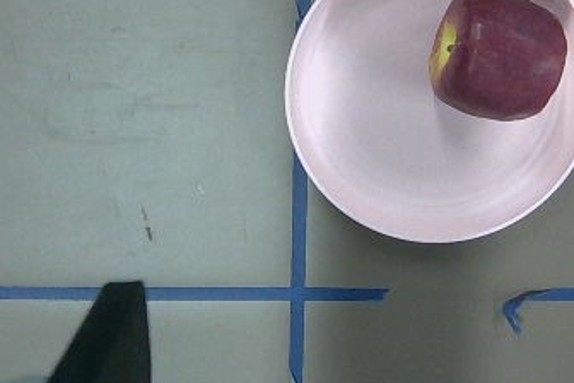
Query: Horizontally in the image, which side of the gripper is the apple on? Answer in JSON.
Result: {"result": "right"}
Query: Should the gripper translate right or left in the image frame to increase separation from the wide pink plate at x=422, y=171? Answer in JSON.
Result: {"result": "left"}
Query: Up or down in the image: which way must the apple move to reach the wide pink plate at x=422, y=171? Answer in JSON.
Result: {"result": "down"}
